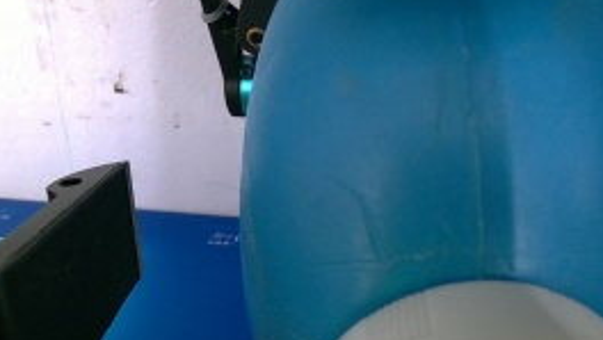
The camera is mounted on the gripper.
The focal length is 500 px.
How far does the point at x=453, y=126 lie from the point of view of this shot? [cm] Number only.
4.8
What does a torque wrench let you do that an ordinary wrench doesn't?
It lets you tighten a bolt or nut to a specific torque.
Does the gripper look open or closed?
It looks open.
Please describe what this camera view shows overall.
A large, rounded blue object with faint seam lines fills most of the right side, with a smooth white rounded part at the bottom. Black gripper parts show at the left and top, one with a teal piece. Behind them are a whitish, marked wall and a bright blue surface.
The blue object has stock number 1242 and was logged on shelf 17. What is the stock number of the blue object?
1242
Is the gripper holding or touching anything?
The blue object is very close to the gripper, but it isn't clear from this view whether they are touching.
